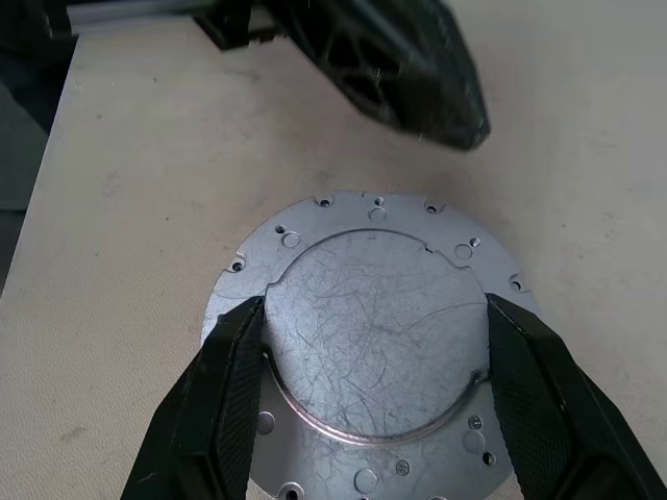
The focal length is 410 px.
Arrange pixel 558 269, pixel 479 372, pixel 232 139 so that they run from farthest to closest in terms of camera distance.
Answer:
1. pixel 232 139
2. pixel 558 269
3. pixel 479 372

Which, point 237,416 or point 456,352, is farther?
point 456,352

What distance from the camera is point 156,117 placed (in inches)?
7.63

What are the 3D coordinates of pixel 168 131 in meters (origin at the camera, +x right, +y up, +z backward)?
(-0.072, 0.054, -0.190)

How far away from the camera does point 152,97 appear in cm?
20.0

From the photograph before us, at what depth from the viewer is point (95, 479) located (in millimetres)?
125

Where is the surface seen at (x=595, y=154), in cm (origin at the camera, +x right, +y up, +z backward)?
(11.9, 4.2, -18.1)

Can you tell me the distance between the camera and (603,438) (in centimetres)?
6.3

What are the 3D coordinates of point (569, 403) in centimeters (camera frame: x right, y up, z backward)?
(4.0, -2.6, -6.7)

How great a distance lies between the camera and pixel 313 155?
18.0 cm

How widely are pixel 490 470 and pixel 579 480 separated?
2.6cm

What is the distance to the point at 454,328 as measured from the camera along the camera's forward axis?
0.323 ft

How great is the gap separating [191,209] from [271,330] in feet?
0.290

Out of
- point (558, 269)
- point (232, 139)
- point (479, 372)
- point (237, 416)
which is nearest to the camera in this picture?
point (237, 416)

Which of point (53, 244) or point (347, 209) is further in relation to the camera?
point (53, 244)

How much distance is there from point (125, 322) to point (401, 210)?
0.105m

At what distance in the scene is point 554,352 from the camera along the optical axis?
0.251 feet

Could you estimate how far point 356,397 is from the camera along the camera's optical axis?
91mm

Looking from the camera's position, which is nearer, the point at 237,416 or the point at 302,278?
the point at 237,416

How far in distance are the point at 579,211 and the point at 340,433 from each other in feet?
0.455

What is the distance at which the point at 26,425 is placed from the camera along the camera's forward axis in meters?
0.132

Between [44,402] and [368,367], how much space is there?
113 millimetres

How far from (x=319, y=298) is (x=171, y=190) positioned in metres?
0.103
